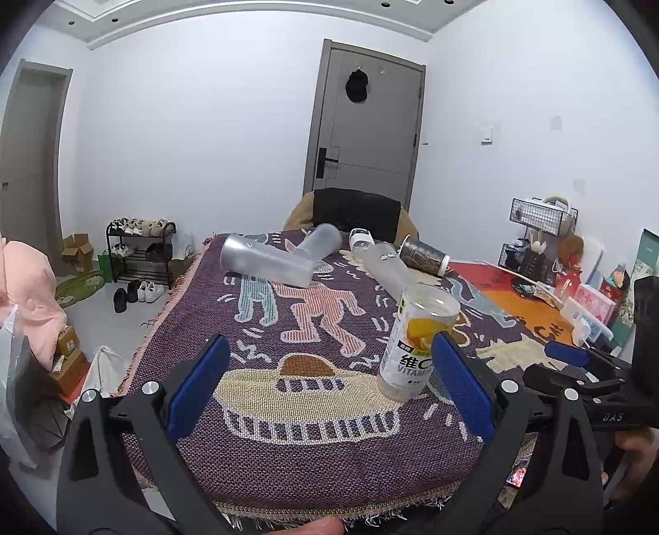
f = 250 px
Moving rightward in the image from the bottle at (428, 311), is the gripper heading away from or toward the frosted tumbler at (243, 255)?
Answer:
away from
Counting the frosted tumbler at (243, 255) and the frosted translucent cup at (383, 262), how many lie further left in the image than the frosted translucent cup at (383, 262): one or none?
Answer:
one
